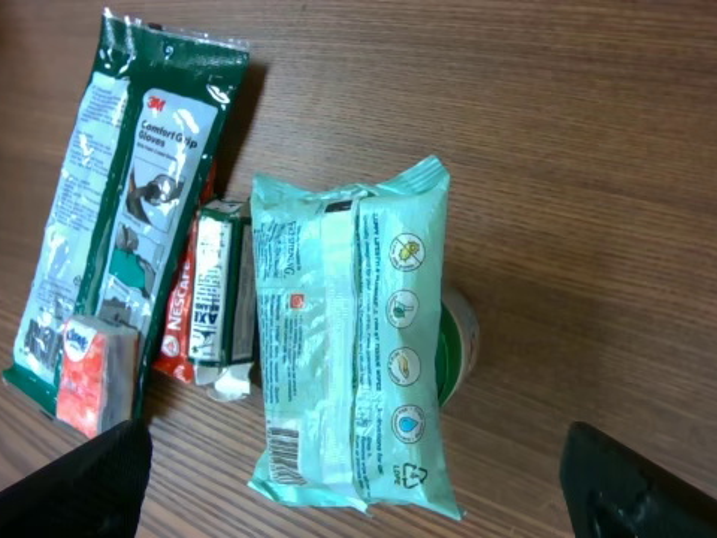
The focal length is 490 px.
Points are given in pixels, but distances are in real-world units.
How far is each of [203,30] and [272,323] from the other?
0.819 feet

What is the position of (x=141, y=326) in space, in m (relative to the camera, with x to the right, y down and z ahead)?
(-0.148, 0.039, 0.328)

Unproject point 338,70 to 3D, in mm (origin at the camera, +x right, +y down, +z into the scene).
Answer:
(-12, -119, 291)

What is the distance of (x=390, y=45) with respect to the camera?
279mm

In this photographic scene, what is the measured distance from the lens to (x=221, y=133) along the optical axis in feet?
1.01

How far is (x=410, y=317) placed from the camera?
0.16 m

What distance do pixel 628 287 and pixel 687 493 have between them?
18.7cm

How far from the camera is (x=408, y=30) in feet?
0.90

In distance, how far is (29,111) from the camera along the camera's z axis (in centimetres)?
40.0

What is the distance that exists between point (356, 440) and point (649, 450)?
153 mm

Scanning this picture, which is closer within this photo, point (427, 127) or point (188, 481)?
point (427, 127)

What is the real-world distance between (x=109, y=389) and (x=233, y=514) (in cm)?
11.6

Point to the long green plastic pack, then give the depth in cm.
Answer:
(138,196), 32.4 cm

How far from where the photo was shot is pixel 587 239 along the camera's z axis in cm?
23.9

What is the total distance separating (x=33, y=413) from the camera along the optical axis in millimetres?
395

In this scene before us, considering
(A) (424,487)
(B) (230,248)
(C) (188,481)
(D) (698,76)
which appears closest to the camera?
(A) (424,487)

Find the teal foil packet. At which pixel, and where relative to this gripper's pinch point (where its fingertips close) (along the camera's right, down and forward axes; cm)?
(353, 344), offset (-0.1, -0.8, 7.4)

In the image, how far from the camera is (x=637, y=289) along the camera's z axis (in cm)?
23.1

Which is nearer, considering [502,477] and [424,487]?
[424,487]

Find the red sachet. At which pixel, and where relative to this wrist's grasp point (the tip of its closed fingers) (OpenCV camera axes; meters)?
(184,313), offset (-0.113, -0.006, 0.220)
